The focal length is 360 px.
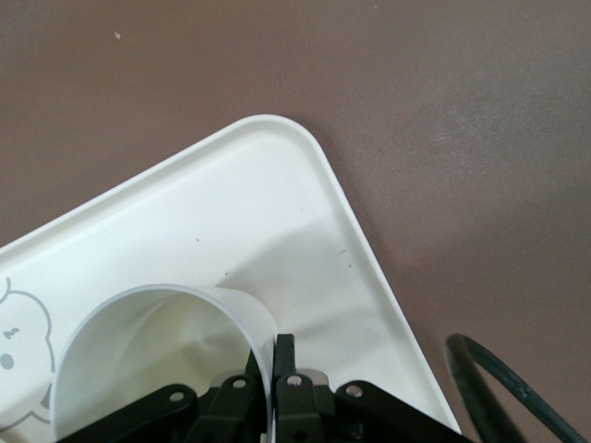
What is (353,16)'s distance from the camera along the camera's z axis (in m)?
0.19

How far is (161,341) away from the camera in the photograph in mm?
186

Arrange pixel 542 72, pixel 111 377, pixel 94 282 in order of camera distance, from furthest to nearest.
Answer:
pixel 94 282 → pixel 542 72 → pixel 111 377

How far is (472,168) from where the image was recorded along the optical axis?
0.19 metres

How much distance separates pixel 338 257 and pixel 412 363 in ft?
0.23

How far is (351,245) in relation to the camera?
192 mm

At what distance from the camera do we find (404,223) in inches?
7.64

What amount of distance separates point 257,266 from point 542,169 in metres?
0.16

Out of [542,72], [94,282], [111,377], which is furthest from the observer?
[94,282]

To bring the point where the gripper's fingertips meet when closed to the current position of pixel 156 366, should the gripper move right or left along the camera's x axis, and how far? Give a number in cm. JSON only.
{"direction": "left", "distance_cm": 6.1}

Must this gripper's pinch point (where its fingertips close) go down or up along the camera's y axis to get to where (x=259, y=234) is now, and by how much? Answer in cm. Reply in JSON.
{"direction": "up", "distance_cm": 5.3}

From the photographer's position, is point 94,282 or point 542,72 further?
point 94,282

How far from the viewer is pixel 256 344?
12.9cm

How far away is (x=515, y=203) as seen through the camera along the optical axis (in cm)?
18.9

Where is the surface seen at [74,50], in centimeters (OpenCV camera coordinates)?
(-13.1, -10.1, 20.7)

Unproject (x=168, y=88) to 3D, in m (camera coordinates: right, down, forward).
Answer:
(-0.074, -0.077, 0.203)

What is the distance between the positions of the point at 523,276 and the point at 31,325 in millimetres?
282

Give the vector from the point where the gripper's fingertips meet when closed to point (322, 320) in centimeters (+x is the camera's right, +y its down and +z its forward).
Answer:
(2.5, -0.6, 3.2)

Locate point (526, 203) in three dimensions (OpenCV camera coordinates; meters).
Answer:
(0.122, -0.010, 0.188)

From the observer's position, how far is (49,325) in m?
0.21

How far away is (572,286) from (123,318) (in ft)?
0.74

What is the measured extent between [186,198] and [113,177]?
0.05m

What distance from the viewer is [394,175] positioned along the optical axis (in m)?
0.19

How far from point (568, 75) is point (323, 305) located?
177 millimetres

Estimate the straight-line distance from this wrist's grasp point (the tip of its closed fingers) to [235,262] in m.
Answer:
0.06

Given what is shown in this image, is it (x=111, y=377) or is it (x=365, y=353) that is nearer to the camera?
(x=111, y=377)
